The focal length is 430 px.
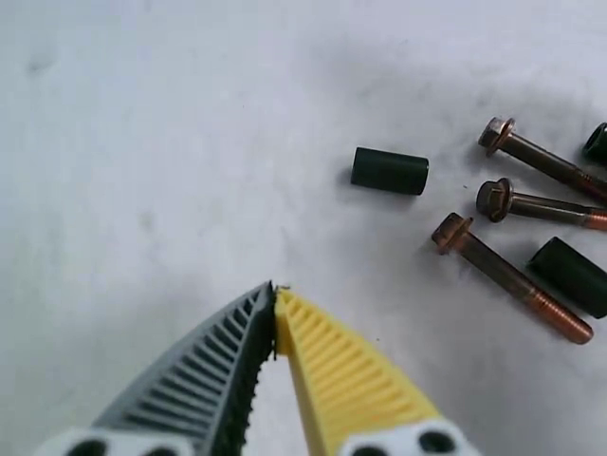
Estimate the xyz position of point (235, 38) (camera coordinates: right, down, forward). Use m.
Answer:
(-0.031, -0.093, 0.218)

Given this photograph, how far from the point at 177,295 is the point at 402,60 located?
0.155 meters

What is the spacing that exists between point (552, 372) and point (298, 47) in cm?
18.1

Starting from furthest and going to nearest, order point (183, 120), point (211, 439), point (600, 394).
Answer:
point (183, 120) > point (600, 394) > point (211, 439)

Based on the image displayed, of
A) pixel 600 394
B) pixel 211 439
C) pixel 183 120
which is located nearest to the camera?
pixel 211 439

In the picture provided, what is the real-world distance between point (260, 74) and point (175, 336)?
0.419 feet

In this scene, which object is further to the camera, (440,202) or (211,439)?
(440,202)

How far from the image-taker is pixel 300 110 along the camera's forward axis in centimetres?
20.4

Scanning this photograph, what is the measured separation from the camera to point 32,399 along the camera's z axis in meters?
0.154

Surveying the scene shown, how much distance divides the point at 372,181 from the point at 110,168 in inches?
4.50

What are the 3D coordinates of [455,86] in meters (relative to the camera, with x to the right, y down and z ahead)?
(0.078, -0.067, 0.211)

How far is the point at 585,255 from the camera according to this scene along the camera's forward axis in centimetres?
18.0

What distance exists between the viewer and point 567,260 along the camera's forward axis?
165mm

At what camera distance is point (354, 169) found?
182 mm

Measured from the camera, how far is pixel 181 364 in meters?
0.098

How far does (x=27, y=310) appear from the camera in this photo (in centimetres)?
16.6

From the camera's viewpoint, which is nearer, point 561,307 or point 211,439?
point 211,439

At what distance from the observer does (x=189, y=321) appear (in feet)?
0.544

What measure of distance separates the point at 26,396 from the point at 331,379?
0.123 meters

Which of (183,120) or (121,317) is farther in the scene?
(183,120)

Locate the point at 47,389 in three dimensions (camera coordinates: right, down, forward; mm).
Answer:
(-90, 60, 156)

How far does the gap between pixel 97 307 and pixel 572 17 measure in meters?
0.271

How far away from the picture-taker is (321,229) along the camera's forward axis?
18.2 centimetres
